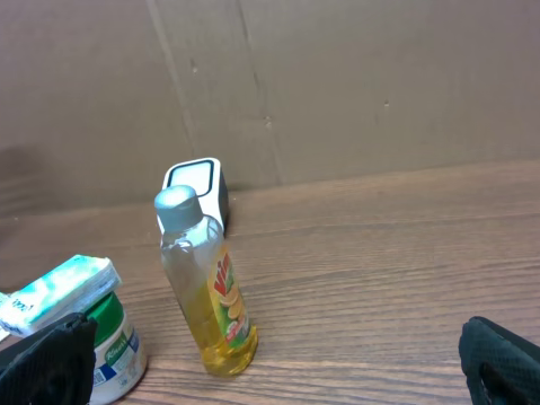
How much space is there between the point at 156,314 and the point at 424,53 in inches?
19.37

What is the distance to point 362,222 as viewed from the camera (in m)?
0.48

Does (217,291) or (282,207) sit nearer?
(217,291)

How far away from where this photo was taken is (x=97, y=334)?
0.28 meters

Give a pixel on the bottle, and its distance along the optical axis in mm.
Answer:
[205,287], 275 mm

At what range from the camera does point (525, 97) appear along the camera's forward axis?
50.2 centimetres

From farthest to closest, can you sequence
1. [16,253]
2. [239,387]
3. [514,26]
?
[16,253], [514,26], [239,387]

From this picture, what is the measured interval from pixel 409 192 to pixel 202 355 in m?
0.37

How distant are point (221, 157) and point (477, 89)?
1.388ft

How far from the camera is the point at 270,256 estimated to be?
0.46 meters

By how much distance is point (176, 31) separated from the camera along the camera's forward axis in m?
0.57

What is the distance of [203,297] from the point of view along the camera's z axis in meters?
0.28

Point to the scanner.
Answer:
(197, 185)

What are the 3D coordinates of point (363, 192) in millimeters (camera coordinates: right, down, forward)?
(146, -16, 562)

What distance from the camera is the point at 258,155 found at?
64.3 centimetres

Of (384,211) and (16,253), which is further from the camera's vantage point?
(16,253)

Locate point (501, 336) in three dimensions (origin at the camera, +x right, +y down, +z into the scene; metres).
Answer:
(0.051, 0.029, 0.077)

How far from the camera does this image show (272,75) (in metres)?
0.57

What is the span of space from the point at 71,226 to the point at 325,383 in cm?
60.3
